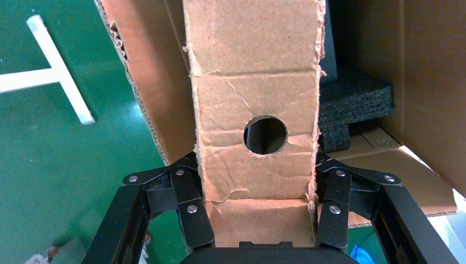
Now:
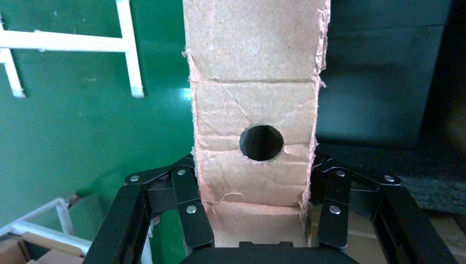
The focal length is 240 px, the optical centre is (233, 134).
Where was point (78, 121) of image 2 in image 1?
[31, 168]
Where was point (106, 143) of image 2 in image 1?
[69, 181]
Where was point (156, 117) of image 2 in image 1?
[115, 138]
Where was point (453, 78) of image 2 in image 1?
[349, 17]
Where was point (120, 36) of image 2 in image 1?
[48, 65]
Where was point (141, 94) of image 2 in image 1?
[91, 120]
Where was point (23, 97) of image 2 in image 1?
out of view
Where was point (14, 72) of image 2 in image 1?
out of view
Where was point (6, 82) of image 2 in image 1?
out of view
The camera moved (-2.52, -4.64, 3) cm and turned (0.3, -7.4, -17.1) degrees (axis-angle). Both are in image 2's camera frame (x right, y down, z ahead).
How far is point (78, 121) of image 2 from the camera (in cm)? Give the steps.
Same point in image 1: (31, 168)
Lens distortion: small
Corrected for the turn = (31, 168) rotated by (-0.3, 7.4, 17.1) degrees = (78, 115)
Parallax in y = 115 − 121 = -6 px, too small to triangulate
Estimated depth ≈ 176.1 cm
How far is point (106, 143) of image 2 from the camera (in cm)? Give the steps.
Same point in image 1: (69, 181)
Lens distortion: small
Corrected for the turn = (69, 181) rotated by (-0.3, 7.4, 17.1) degrees = (105, 137)
Parallax in y = 137 − 143 = -6 px, too small to triangulate
Estimated depth ≈ 175.6 cm
